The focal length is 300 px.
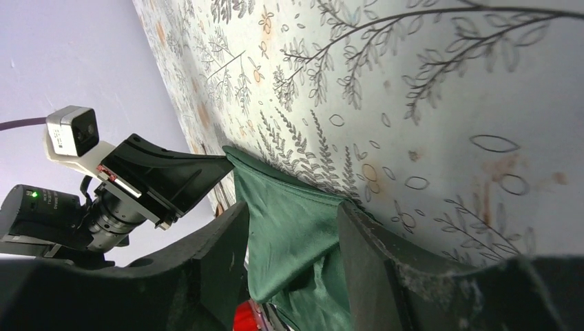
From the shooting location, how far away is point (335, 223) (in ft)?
0.56

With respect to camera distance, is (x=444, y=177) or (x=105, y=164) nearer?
(x=444, y=177)

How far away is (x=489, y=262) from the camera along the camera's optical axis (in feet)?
0.29

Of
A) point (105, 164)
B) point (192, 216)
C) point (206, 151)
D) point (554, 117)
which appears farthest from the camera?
point (192, 216)

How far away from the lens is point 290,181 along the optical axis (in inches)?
7.99

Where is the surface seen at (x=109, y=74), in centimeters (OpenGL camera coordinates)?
(-45.1, 23.0, -71.6)

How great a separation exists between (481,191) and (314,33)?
0.09 meters

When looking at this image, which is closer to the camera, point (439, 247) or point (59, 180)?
point (439, 247)

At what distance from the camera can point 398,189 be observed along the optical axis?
112mm

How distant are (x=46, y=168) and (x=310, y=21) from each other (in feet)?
2.77

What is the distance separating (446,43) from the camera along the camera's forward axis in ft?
0.24

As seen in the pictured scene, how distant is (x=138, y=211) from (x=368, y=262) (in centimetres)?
29.8

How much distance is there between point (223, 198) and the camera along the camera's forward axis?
570 mm

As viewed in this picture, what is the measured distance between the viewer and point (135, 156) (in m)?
0.31

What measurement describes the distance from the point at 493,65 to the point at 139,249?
96.5 centimetres

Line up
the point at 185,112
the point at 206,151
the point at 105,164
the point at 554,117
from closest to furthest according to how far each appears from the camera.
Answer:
the point at 554,117 → the point at 105,164 → the point at 206,151 → the point at 185,112

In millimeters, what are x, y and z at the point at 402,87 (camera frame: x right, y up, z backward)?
(33, 25, -92)

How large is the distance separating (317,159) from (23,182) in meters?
0.84

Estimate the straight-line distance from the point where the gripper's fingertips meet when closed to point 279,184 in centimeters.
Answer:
7.0

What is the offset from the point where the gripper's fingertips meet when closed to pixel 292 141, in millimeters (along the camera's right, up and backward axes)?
(-1, 35, -32)

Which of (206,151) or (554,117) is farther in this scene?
(206,151)

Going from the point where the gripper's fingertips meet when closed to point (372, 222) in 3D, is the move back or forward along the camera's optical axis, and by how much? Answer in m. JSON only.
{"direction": "back", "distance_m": 0.041}

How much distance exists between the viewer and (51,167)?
71.1 centimetres

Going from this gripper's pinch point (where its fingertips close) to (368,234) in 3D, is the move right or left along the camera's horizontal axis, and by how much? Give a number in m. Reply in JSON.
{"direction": "right", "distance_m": 0.025}

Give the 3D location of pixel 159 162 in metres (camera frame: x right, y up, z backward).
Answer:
(-0.144, 0.007, -0.316)

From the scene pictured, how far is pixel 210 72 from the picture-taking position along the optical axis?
290 millimetres

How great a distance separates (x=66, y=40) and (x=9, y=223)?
0.57 meters
